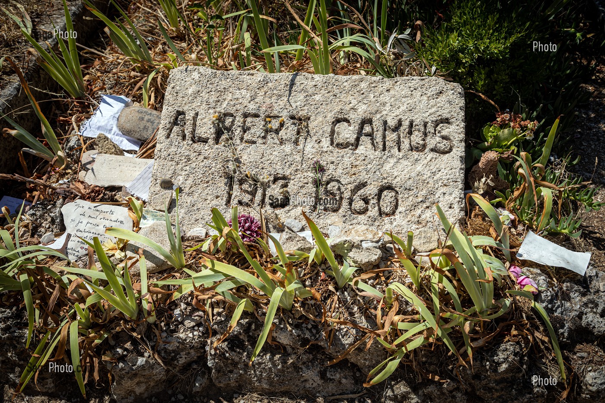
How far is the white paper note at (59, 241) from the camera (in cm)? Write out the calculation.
Endpoints: (50, 248), (70, 233)
Real size ≈ 14.2 cm
Size in the image = √((70 − 50)² + (248 − 233)²) = 25 px
Focal length ≈ 400 px
Distance from the camera = focal length × real size ÷ size in the image = 400 × 14.2 ÷ 25 = 227.2 cm
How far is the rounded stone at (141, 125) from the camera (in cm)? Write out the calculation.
Endpoints: (117, 122), (160, 122)
Real size ≈ 29.5 cm
Size in the image = 160 − 117 = 43 px
Distance from the camera = focal length × real size ÷ size in the image = 400 × 29.5 ÷ 43 = 274.4 cm
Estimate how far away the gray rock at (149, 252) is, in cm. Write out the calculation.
Endpoints: (144, 227), (154, 272)
Real size ≈ 25.7 cm
Size in the image = √((154 − 144)² + (272 − 227)²) = 46 px
Distance from the camera = focal length × real size ÷ size in the image = 400 × 25.7 ÷ 46 = 223.5 cm
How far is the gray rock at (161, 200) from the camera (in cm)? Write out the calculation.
Endpoints: (150, 200), (171, 200)
Real size ≈ 12.2 cm
Size in the image = 171 − 150 = 21 px
Distance from the camera = focal length × real size ÷ size in the image = 400 × 12.2 ÷ 21 = 232.4 cm
